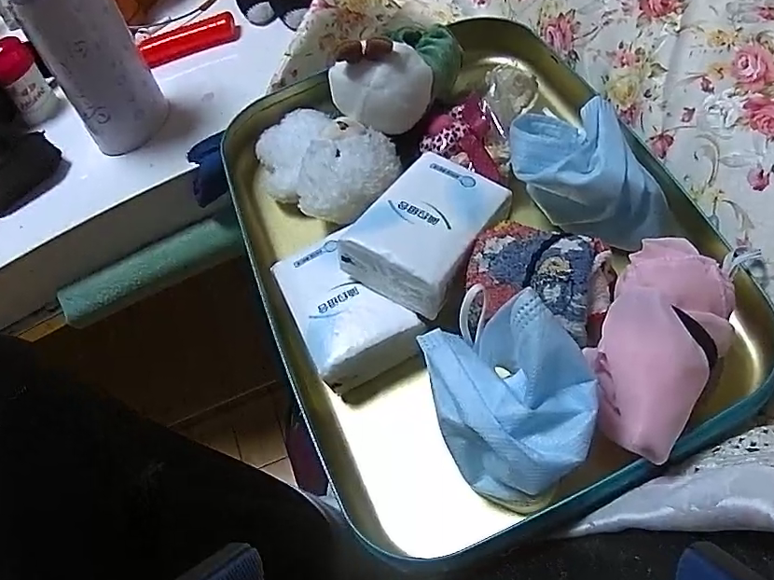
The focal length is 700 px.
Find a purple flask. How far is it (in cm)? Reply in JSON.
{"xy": [80, 35], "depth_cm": 34.5}
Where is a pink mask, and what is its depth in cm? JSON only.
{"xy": [652, 351], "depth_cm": 24.2}
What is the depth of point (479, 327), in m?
0.271
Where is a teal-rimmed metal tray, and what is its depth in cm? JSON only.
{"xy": [411, 474], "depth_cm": 29.7}
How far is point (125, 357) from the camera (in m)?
0.592
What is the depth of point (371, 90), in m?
0.335
